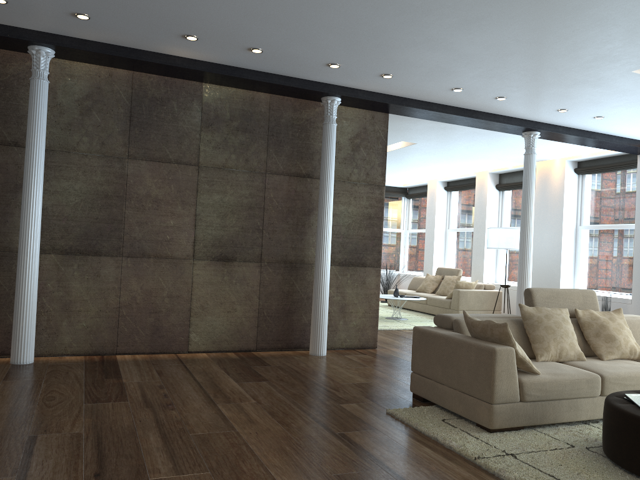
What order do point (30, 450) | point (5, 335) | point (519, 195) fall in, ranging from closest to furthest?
1. point (30, 450)
2. point (5, 335)
3. point (519, 195)

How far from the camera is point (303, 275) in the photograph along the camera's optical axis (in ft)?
21.0

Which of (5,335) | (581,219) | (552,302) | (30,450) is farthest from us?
(581,219)

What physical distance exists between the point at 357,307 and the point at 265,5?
370 centimetres

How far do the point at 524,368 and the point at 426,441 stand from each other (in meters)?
0.91

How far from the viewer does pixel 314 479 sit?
9.28 feet

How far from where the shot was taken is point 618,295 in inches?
357

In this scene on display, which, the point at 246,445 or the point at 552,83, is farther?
the point at 552,83

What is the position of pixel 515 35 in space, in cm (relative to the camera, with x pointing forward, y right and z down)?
(451, 159, -166)

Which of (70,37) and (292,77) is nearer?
(70,37)

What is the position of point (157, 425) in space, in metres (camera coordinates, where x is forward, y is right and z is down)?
(3.54, -1.04, 1.18)

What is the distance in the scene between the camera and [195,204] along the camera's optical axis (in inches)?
233

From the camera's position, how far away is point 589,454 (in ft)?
11.0

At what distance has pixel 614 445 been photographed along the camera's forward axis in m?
3.20

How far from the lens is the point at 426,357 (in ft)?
14.3

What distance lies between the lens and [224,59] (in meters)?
5.44

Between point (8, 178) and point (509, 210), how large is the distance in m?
9.38

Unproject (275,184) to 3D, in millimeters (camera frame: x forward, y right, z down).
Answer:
(6280, -499, -634)

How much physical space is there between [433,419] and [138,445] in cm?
199

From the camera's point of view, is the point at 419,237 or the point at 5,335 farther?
the point at 419,237

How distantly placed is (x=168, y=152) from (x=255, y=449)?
11.7 ft

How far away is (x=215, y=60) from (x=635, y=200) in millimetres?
6722

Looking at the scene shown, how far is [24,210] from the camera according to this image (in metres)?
5.04
